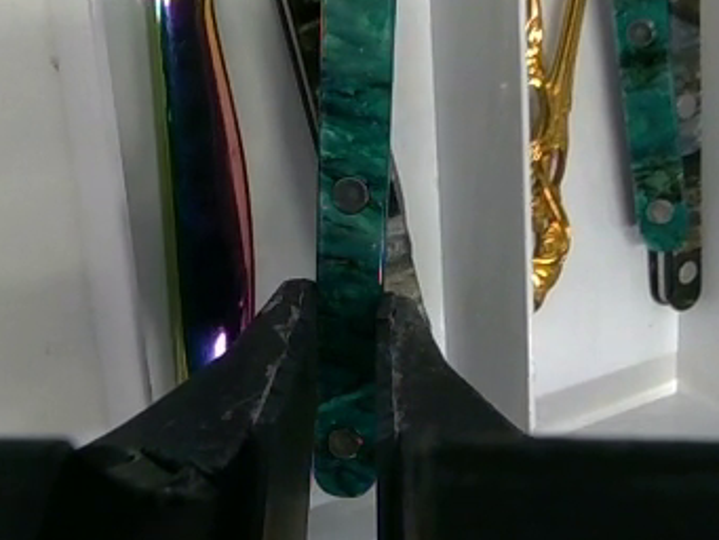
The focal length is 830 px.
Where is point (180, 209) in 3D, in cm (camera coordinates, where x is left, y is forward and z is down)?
(3.3, 15.6, -1.1)

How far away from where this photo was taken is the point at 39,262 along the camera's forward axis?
0.153m

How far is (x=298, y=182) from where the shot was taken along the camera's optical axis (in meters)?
0.171

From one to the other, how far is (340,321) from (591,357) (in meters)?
0.106

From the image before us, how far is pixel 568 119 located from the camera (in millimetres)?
194

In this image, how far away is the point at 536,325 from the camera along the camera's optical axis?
211mm

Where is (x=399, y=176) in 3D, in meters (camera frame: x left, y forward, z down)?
(-0.009, 0.183, -0.021)

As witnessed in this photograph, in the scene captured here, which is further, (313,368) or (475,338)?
(475,338)

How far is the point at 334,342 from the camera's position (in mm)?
141

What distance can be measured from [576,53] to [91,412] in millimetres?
136

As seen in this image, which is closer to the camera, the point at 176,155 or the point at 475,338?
the point at 176,155

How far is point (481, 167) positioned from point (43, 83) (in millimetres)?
91

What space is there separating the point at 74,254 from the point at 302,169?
47 millimetres

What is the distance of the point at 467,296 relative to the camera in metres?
0.191

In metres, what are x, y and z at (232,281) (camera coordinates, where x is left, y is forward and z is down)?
(0.025, 0.164, 0.002)

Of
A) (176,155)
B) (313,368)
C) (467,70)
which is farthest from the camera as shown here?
(467,70)

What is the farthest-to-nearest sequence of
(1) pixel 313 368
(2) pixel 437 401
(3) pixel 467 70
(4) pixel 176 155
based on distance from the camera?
1. (3) pixel 467 70
2. (4) pixel 176 155
3. (1) pixel 313 368
4. (2) pixel 437 401

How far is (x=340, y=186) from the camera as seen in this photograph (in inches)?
5.39

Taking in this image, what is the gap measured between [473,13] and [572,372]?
10.0 centimetres

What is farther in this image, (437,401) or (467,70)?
(467,70)

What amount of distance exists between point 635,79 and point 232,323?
112mm

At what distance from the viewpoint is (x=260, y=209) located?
0.169 metres

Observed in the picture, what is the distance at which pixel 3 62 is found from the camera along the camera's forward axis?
0.467 feet
